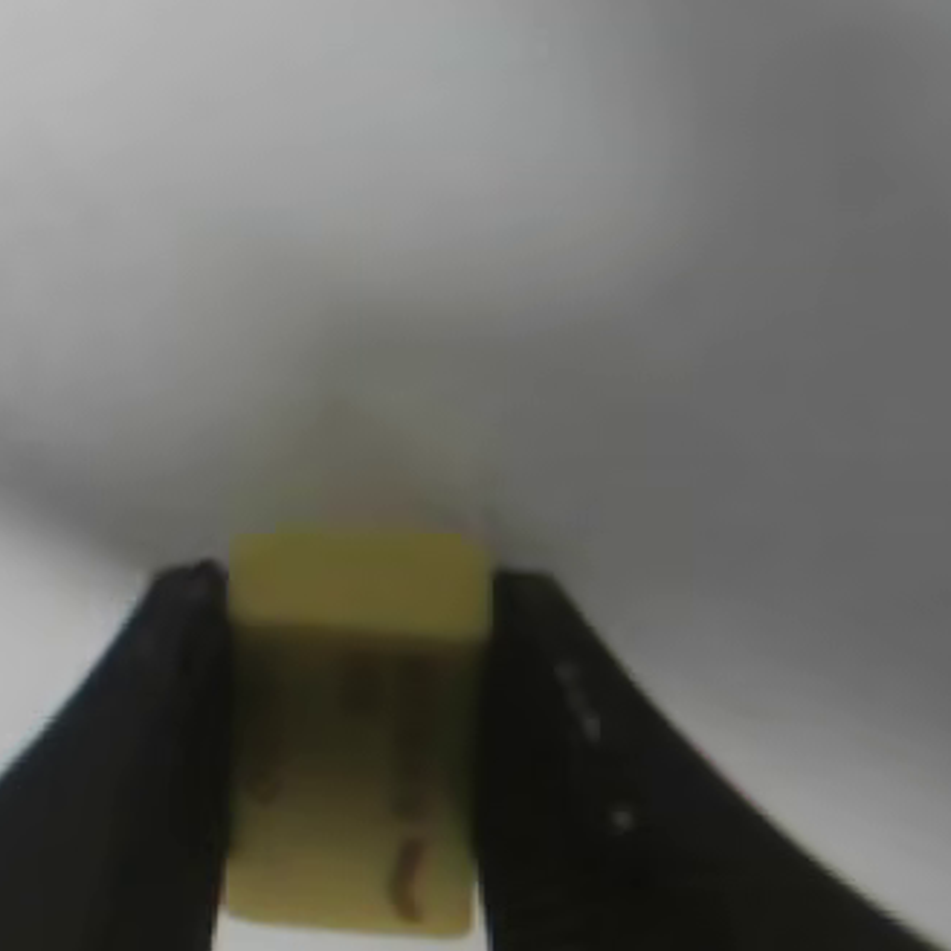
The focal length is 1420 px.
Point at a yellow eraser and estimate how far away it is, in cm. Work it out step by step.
Location: (355, 729)
Opposite edges: (354, 931), (362, 528)
Size in pixels = √((362 − 354)² + (931 − 528)²) = 403 px
Actual size ≈ 3.3 cm
Depth = focal length × actual size / size in pixels = 1420 × 3.3 / 403 = 11.6 cm
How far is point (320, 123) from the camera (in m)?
0.115
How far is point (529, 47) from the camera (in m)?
0.111
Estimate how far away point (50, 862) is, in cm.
7.6
